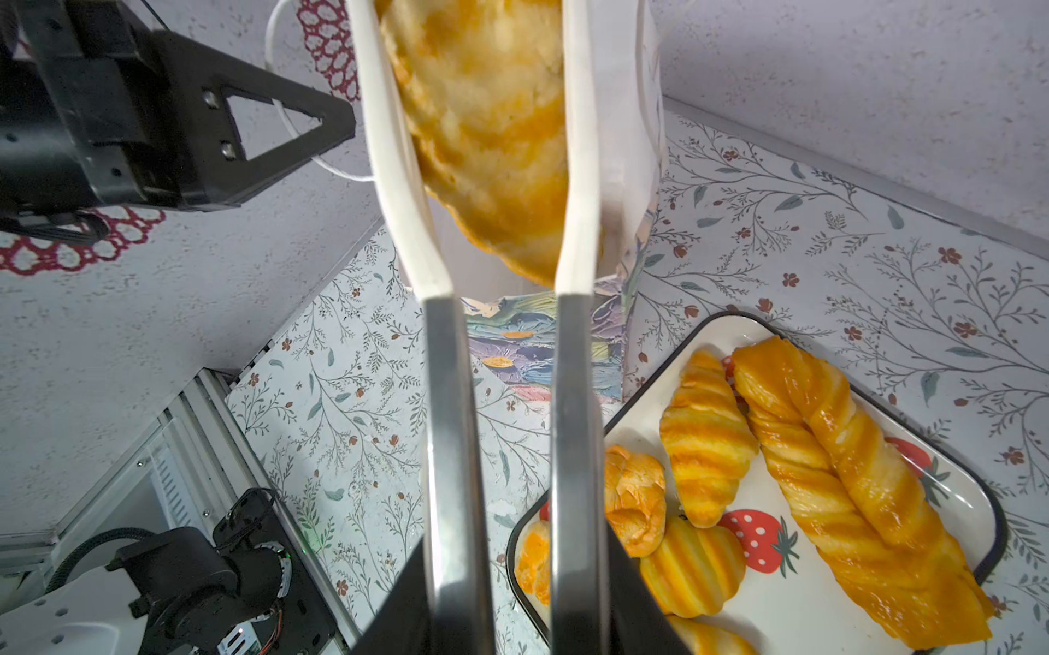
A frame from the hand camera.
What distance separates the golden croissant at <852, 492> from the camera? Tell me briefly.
Around 30.2 cm.
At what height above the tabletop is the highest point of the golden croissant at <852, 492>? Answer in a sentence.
It reaches 5.1 cm.
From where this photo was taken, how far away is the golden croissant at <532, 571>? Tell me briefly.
Estimated at 32.4 cm.
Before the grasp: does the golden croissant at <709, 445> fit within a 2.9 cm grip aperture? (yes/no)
no
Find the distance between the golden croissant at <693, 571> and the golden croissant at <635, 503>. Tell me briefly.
About 6.1 cm.
